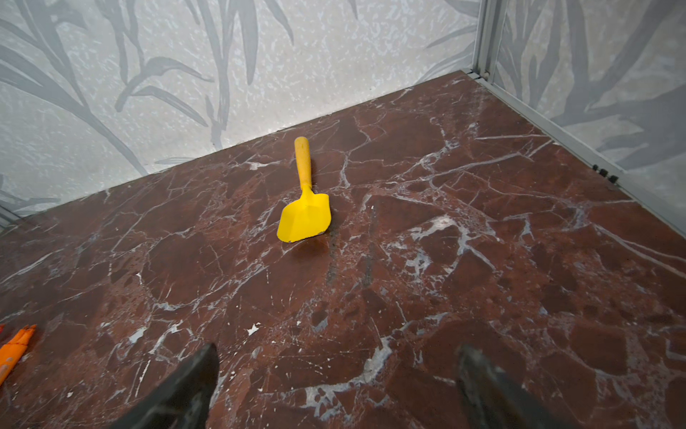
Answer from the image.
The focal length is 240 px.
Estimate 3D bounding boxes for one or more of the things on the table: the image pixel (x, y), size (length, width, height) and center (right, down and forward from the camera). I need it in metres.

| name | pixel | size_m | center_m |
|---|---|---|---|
| yellow toy shovel | [309, 216] | [0.177, 0.068, 0.029] | [-0.050, -0.039, 0.355] |

